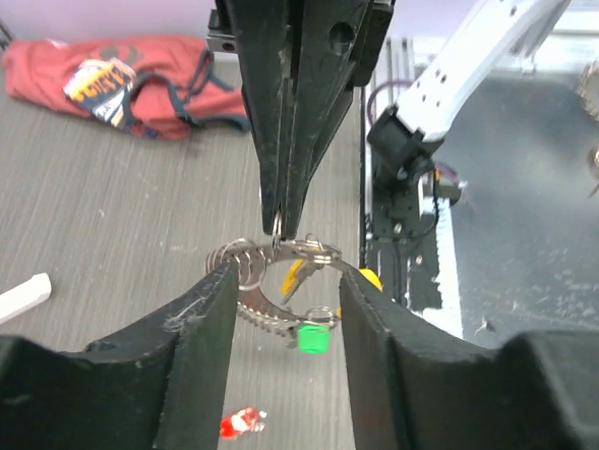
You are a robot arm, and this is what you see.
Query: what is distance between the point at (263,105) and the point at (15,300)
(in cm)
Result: Around 55.1 centimeters.
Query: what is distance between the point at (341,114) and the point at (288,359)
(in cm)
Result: Around 39.9 centimeters.
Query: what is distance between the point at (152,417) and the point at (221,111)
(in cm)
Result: Around 63.2 centimeters.
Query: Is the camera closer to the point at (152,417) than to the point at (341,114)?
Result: Yep.
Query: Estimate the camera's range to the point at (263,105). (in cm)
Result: Around 13.9 centimeters.
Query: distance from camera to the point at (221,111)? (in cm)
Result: Around 64.7 centimeters.
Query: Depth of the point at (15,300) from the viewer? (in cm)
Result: Around 52.3 centimeters.
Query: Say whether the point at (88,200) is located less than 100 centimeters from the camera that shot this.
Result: Yep.
